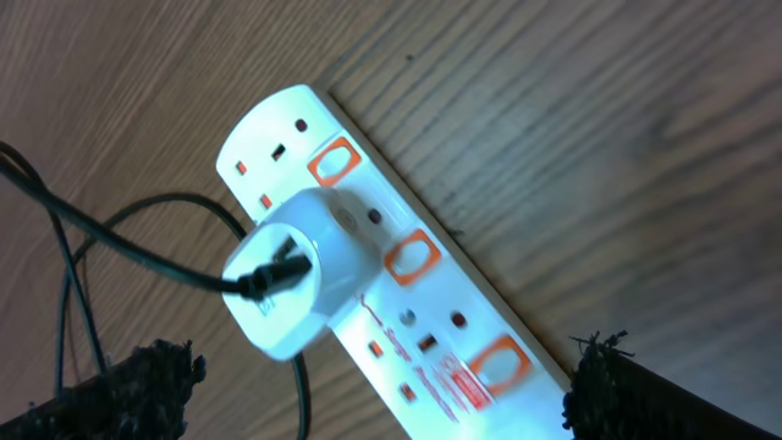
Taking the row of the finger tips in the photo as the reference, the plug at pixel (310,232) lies above it.
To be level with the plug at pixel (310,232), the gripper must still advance 5.5 centimetres.
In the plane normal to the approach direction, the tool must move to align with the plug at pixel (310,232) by 2.8 centimetres left and 0.7 centimetres up.
